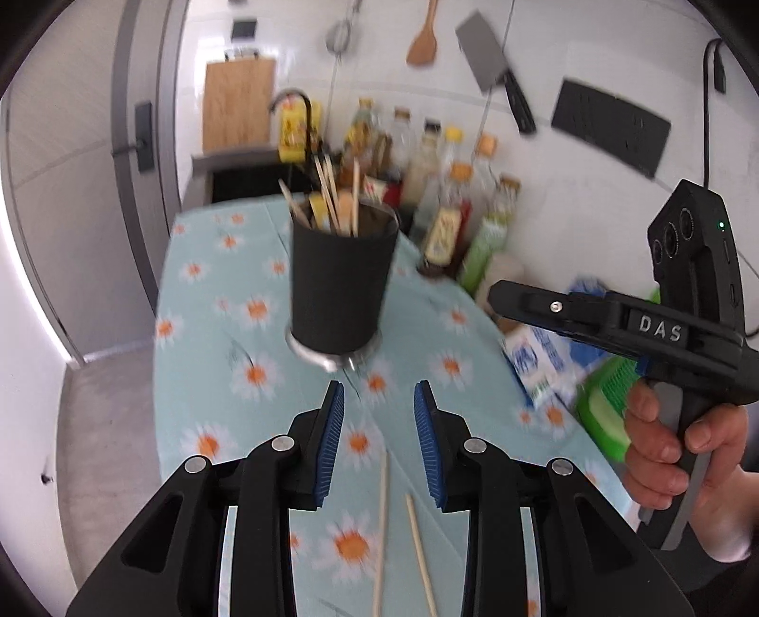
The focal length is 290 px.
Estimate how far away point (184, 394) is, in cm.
25.7
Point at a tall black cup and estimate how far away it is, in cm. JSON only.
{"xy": [338, 275], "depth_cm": 25.0}
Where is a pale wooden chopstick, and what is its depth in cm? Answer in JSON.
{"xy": [409, 500], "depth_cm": 22.9}
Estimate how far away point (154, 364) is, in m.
0.271
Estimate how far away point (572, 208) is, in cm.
33.1
